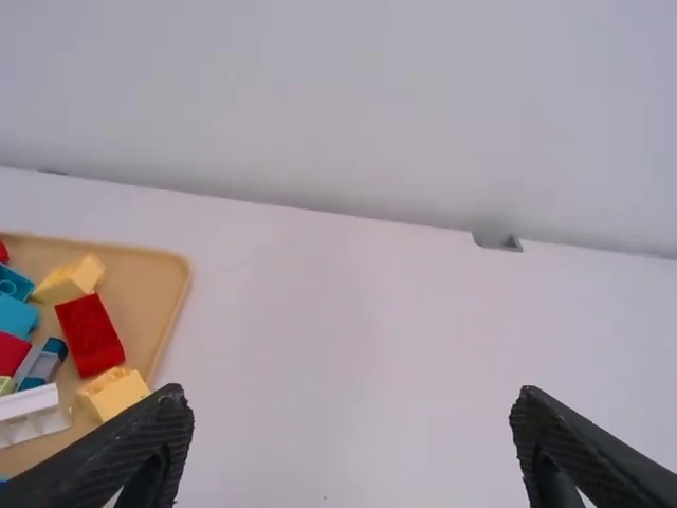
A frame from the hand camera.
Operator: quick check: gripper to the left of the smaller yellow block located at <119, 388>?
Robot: no
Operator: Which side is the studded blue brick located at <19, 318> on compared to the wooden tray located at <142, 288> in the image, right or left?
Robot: left
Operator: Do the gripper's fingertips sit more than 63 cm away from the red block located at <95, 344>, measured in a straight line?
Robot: no
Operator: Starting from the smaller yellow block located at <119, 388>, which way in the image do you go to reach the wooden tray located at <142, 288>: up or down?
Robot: up
